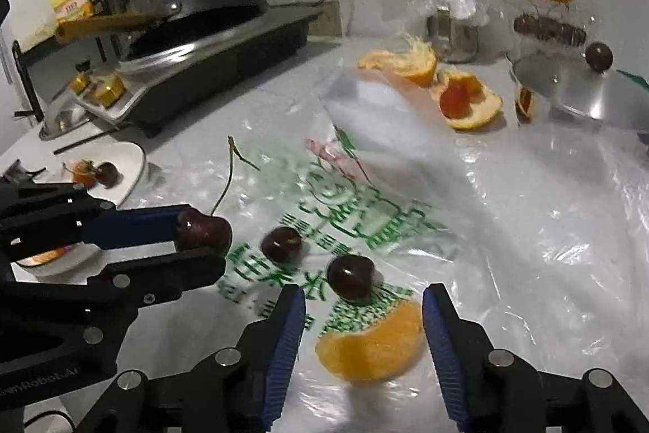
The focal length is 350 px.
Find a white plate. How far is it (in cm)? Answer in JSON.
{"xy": [123, 155], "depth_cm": 31.3}
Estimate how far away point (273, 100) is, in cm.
42.5
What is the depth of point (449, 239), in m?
0.21
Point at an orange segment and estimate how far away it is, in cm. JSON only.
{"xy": [378, 354], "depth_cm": 16.0}
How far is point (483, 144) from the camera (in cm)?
31.1
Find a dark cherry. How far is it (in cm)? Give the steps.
Pixel: (282, 245)
Edge pixels: (269, 231), (296, 258)
Size in the image = sqrt((296 - 269)^2 + (258 - 231)^2) = 38 px
Actual size: about 2.5 cm
Depth = focal length * actual size / size in the image = 350 * 2.5 / 38 = 23.0 cm
